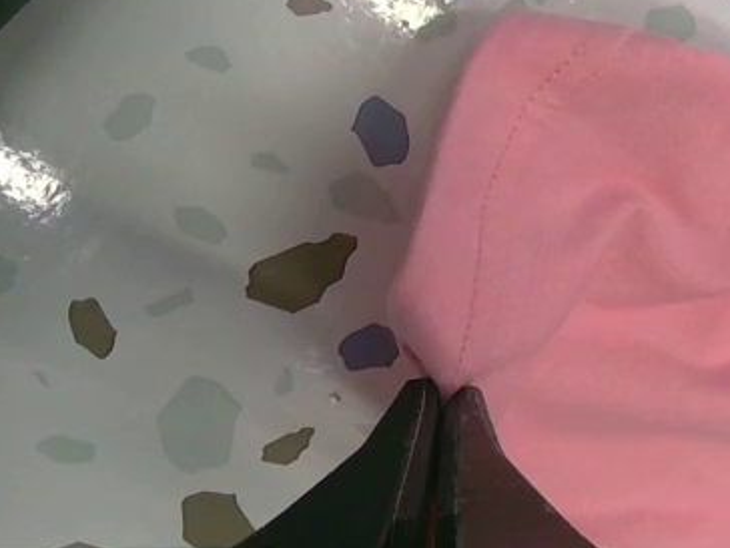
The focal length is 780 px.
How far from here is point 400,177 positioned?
0.18 metres

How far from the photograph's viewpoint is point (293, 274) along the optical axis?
18.2 cm

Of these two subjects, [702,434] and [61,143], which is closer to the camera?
[61,143]

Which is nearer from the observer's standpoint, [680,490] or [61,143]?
[61,143]

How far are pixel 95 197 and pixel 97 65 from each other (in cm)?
2.7

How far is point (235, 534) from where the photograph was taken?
19.9cm

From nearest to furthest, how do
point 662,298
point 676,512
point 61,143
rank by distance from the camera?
1. point 61,143
2. point 662,298
3. point 676,512

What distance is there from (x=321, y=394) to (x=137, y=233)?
0.06 m

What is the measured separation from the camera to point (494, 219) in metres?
0.18

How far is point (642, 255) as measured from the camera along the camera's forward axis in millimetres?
182

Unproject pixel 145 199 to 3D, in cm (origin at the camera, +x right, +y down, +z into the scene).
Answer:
(-4.5, -1.6, 17.2)

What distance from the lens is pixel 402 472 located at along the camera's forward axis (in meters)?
0.10

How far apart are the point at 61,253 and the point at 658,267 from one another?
134 mm

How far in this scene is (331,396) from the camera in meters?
0.19

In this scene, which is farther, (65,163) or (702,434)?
(702,434)

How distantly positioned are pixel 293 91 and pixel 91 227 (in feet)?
0.17

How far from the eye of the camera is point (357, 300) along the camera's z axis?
7.33 inches

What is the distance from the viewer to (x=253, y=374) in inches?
7.38

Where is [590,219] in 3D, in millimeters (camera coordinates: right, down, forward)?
(53, -13, 178)

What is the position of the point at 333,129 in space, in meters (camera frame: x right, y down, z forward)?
(-0.006, -0.032, 0.174)

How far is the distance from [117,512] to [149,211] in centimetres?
7.2

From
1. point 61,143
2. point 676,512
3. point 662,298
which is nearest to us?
point 61,143

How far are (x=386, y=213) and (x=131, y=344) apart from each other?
63mm
